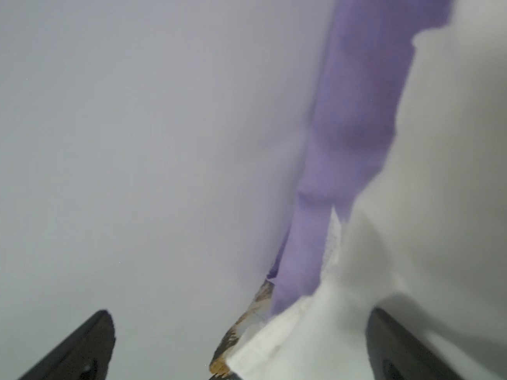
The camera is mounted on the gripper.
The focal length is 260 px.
how about the lavender t-shirt at column 352, row 132, up or down from the gripper's centerline in the gripper cam?
up
Could you work out how far sideways the hand has to go to line up with the lavender t-shirt at column 352, row 132?
right 0.054 m
